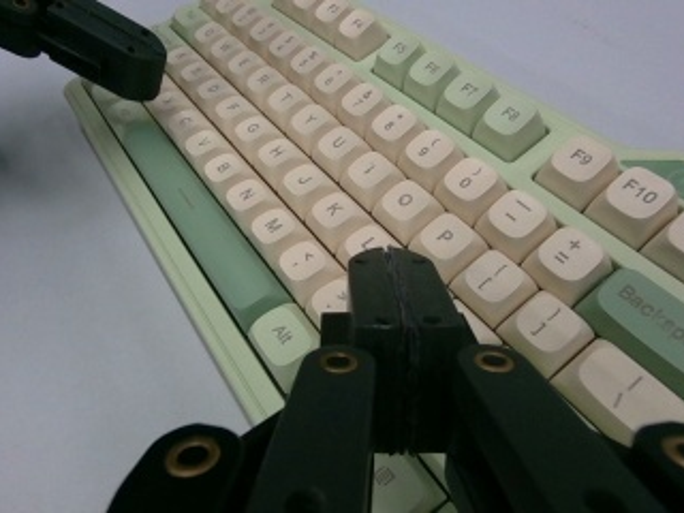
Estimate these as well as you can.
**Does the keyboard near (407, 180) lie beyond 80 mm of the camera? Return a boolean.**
true

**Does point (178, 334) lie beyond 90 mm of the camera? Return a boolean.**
true

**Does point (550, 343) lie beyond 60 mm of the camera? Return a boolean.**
true

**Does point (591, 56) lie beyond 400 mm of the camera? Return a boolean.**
false

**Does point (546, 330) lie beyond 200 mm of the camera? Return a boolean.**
false

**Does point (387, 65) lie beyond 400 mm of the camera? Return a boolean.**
false

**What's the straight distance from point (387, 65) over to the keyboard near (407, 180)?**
57 mm

